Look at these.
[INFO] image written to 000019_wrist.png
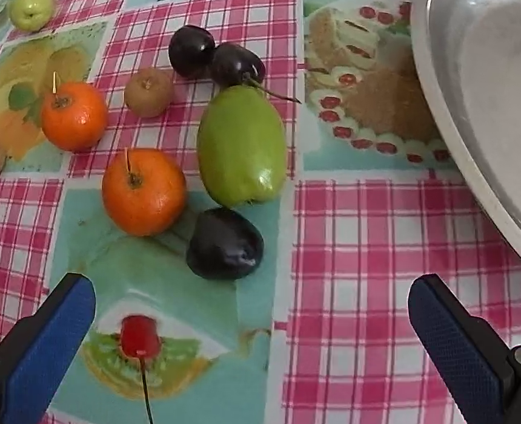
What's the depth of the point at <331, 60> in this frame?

About 17.8 centimetres

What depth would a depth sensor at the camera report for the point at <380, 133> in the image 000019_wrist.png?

About 16.1 centimetres

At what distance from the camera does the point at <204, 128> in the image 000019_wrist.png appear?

About 14.6 centimetres

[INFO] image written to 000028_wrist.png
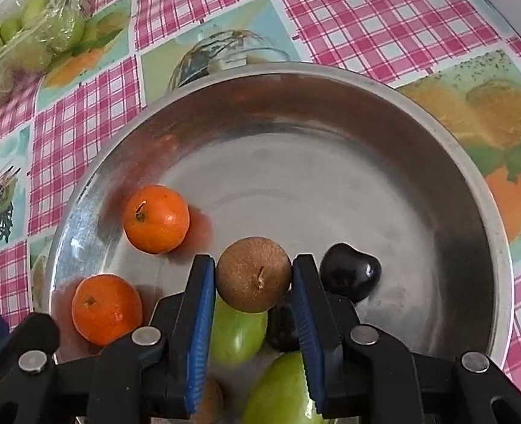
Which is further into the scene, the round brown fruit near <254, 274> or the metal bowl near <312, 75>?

The metal bowl

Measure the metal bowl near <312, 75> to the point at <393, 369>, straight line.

About 15.0 centimetres

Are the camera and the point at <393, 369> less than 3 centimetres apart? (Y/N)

N

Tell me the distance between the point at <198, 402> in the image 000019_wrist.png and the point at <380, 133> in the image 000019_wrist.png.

About 14.1 centimetres

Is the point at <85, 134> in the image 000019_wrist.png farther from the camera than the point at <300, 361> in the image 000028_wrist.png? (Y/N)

Y

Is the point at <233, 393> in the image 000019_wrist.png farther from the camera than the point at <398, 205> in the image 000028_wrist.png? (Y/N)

N

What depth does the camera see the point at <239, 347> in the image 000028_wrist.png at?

About 14.6 centimetres

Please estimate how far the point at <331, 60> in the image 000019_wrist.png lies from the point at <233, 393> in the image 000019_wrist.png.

About 16.3 centimetres

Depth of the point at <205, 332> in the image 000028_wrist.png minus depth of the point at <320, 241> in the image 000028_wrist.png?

About -9.3 centimetres

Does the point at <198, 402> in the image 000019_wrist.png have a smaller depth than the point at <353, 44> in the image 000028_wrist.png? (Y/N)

Y

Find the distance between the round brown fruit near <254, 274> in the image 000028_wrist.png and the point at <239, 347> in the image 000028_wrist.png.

About 4.6 centimetres

